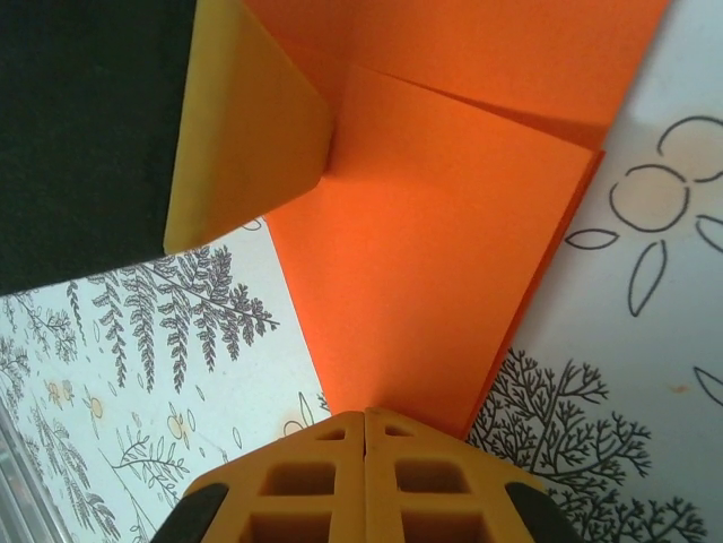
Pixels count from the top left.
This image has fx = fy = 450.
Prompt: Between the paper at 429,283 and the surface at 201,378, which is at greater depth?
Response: The surface at 201,378.

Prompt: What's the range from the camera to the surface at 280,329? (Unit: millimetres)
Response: ~108 mm.

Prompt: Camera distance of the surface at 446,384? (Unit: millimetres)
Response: ~81 mm.

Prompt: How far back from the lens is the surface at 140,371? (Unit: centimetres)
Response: ~15.2 cm.

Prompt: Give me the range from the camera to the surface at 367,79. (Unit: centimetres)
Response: ~8.3 cm.

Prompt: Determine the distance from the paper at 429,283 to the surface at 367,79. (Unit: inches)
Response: ~1.6 in.

